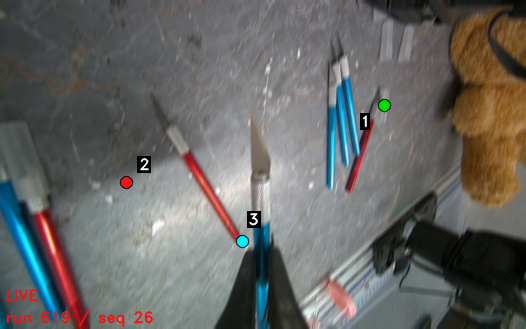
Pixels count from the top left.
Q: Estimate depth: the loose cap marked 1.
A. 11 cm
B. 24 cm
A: B.
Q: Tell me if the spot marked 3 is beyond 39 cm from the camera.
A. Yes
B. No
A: B.
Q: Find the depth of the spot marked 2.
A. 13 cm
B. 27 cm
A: A.
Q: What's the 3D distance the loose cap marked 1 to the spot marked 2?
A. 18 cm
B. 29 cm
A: B.
